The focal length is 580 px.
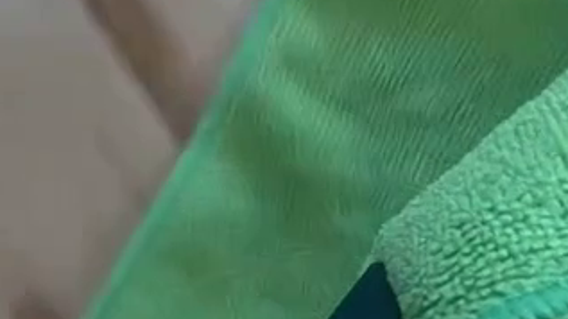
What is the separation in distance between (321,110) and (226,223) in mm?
42

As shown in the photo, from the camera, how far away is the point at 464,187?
0.313ft

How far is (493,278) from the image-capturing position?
0.260ft

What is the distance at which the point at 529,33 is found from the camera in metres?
0.15

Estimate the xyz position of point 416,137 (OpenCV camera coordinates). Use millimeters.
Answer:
(37, -6, 160)

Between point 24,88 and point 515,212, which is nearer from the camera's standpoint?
point 515,212

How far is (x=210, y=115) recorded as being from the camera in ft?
0.55

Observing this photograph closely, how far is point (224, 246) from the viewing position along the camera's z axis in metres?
0.17

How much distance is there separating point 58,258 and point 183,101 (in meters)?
0.06

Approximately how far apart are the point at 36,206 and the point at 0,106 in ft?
0.10

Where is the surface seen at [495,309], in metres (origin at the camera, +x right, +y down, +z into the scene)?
(0.029, 0.020, 0.075)

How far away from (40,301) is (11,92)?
0.06m

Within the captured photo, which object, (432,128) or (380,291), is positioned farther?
(432,128)

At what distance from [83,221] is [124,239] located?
0.01 metres

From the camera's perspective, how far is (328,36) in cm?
16.3

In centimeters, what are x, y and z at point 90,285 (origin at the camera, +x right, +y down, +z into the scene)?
(-5.5, 3.7, 17.3)

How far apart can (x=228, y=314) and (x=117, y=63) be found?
0.08m

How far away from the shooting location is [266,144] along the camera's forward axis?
0.541 feet

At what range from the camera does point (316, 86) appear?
163 millimetres

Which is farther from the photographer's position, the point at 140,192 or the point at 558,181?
the point at 140,192

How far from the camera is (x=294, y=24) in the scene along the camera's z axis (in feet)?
0.54
